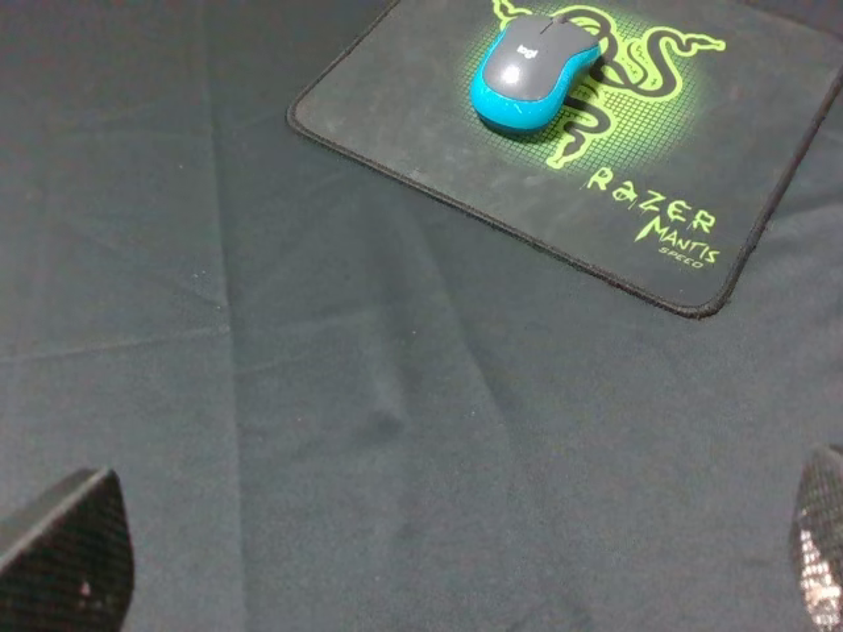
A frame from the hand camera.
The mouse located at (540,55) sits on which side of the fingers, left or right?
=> Confirmed: right.
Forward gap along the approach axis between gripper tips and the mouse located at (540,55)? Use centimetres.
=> Still 36.5 cm.
